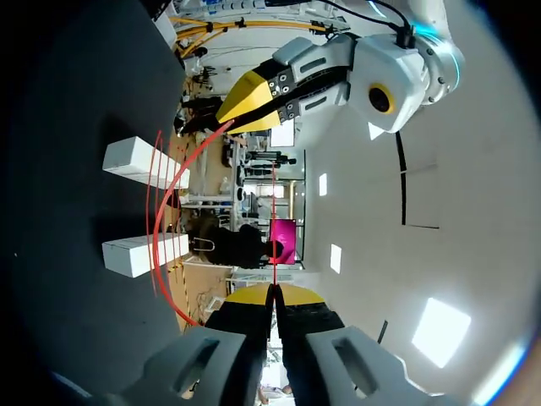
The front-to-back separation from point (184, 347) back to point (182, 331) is 6 feet.
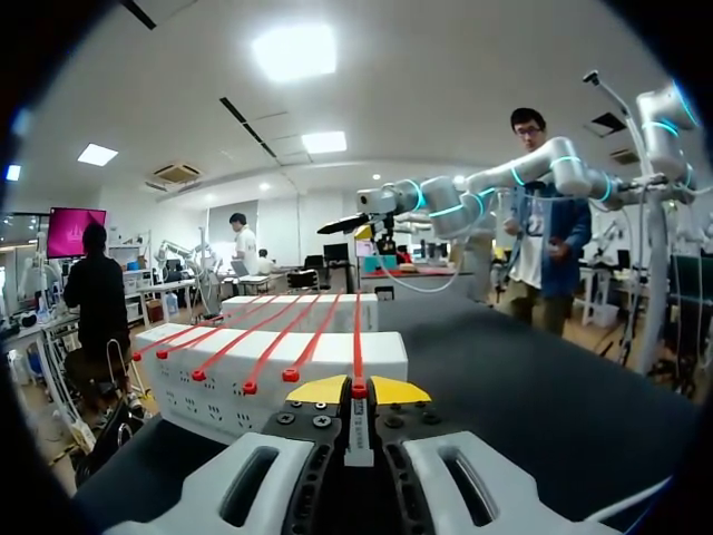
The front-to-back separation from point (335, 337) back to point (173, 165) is 8 feet.
